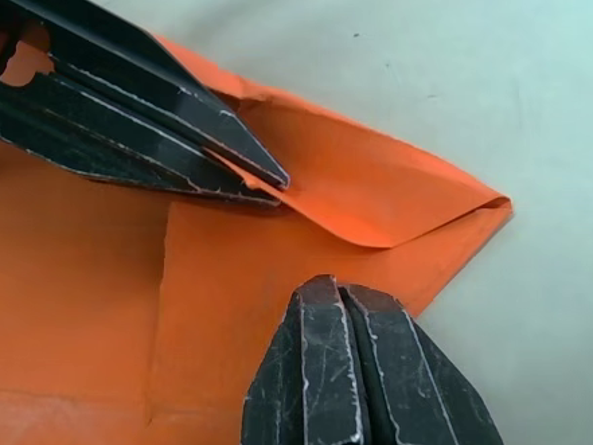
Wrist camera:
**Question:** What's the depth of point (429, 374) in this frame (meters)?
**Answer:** 0.066 meters.

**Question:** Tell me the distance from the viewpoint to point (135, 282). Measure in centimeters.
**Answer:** 11.5 centimeters.

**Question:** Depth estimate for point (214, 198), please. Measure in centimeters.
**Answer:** 11.5 centimeters.

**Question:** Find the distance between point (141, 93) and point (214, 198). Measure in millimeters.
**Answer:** 26 millimeters.

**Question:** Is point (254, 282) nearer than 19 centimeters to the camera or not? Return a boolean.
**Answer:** True

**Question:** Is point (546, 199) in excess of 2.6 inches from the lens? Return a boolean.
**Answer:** True

